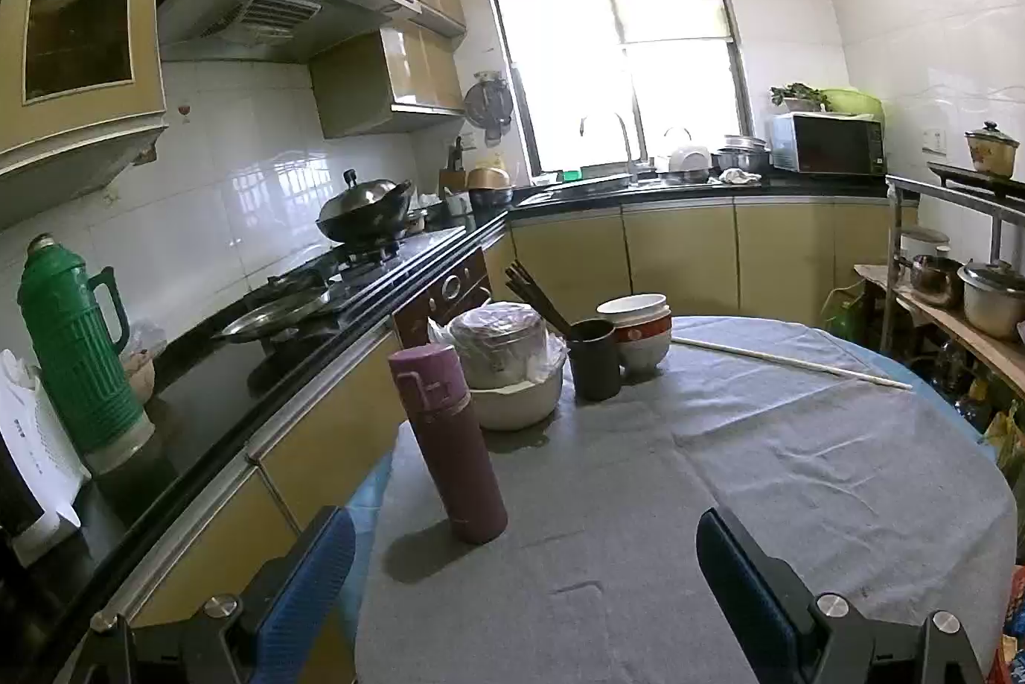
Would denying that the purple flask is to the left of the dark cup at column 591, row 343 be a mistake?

yes

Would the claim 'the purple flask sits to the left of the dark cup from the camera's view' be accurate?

yes

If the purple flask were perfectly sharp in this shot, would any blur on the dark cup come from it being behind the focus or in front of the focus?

behind the focus

